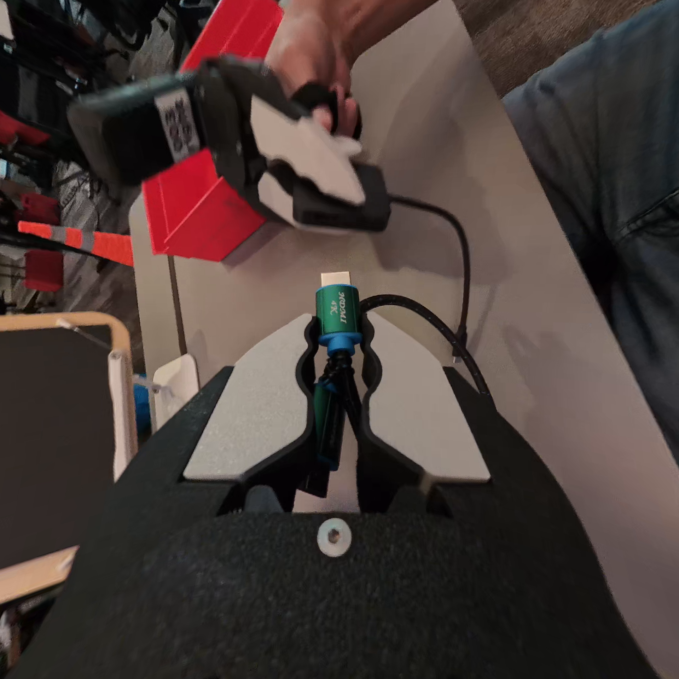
i need the depth for the spot at column 36, row 263
Answer in mm. Digits only. Answer: 3290
i need the depth for the spot at column 379, row 32
Answer in mm. Digits only. Answer: 237
i need the depth for the spot at column 371, row 41
Answer in mm. Digits only. Answer: 241
i need the depth for the spot at column 639, row 198
Answer in mm. Digits only. Answer: 275
i need the depth for the spot at column 216, row 252
Answer in mm. Digits only. Answer: 464
i need the depth for the spot at column 441, row 97
Answer in mm. Digits only. Answer: 292
